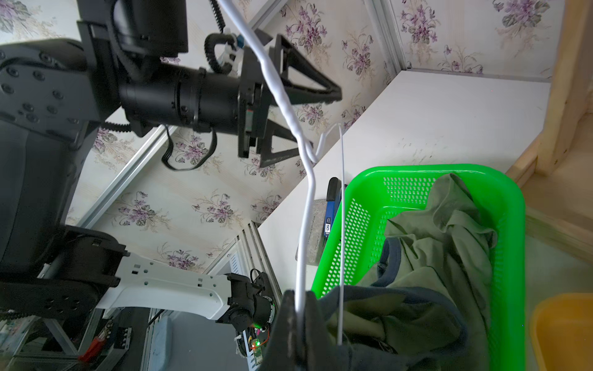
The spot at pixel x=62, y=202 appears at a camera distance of 23.1 centimetres.
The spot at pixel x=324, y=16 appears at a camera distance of 57.4 centimetres.
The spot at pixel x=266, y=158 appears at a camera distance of 25.1 centimetres.
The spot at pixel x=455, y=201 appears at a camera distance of 33.0 centimetres.
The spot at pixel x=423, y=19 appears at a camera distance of 55.5 centimetres.
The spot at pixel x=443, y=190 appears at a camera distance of 34.9 centimetres.
